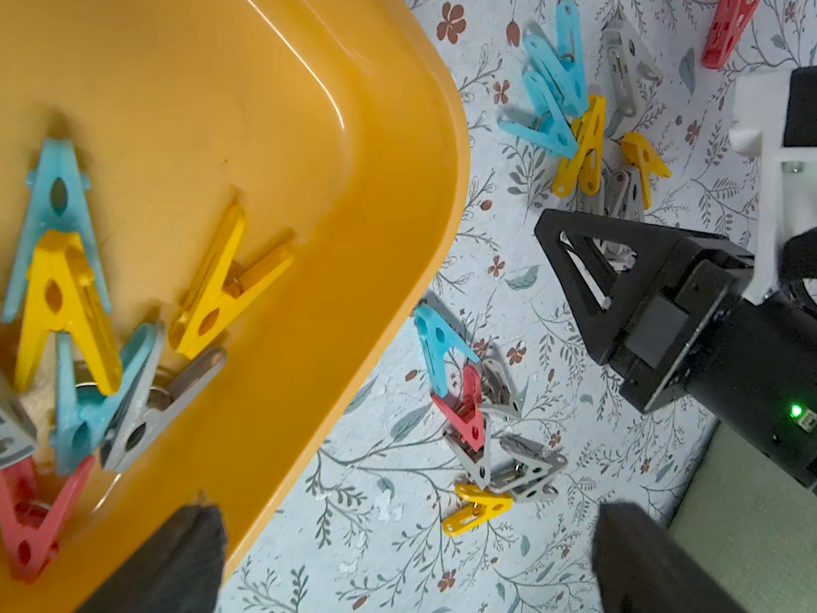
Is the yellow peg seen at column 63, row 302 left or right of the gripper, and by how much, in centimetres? About 10.9 centimetres to the left, I think.
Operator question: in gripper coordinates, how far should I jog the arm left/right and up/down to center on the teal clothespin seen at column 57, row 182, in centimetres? Shift 11.1 centimetres to the left and 3.1 centimetres up.
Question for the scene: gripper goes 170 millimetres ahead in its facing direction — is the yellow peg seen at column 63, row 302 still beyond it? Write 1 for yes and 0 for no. 0
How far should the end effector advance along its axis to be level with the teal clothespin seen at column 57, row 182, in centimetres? 8.7 centimetres in the pointing direction.
